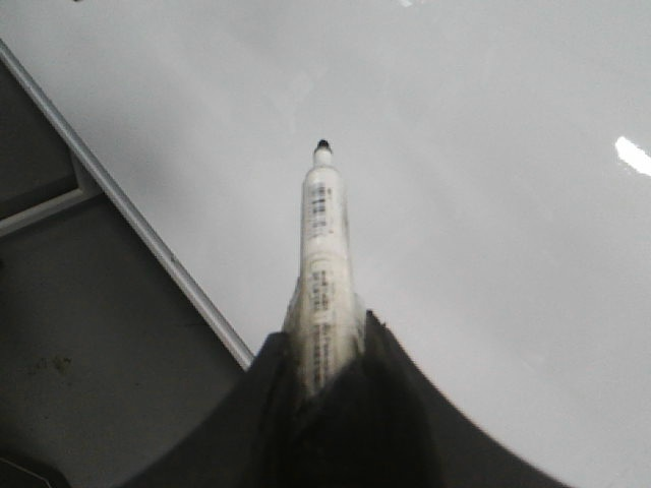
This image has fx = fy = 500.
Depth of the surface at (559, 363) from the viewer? approximately 308mm
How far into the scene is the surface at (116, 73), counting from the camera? approximately 477mm
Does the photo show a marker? yes
